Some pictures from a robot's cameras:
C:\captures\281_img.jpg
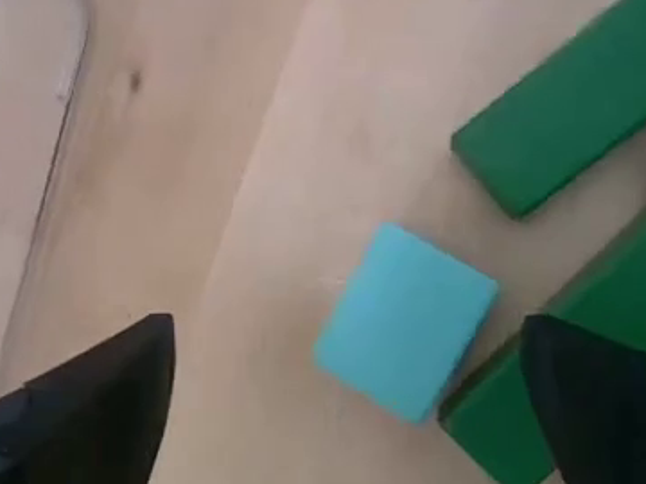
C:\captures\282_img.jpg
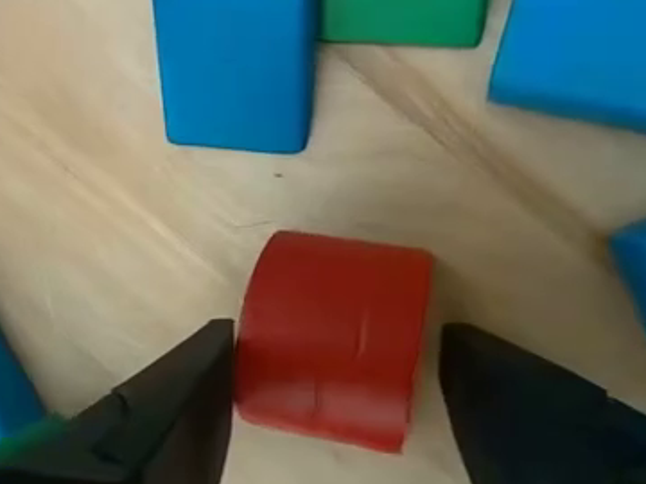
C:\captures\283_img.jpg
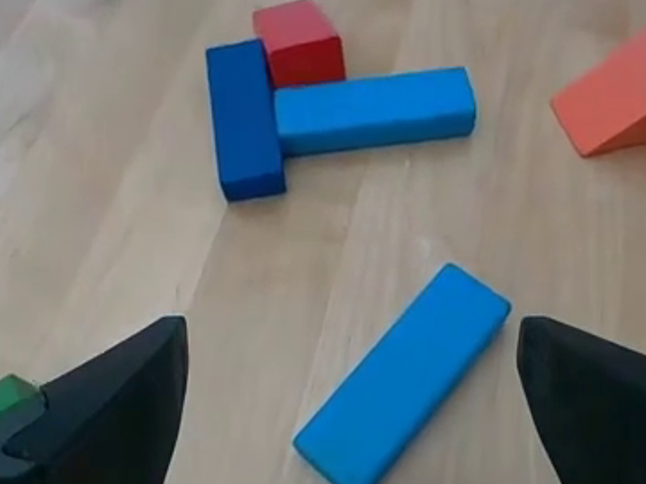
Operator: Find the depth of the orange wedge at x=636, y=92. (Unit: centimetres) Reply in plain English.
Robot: That's 20.7 centimetres.
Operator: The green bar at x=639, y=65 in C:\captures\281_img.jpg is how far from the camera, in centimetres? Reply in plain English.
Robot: Looks like 12.2 centimetres.
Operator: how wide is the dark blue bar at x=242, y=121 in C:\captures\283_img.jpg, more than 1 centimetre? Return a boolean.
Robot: true
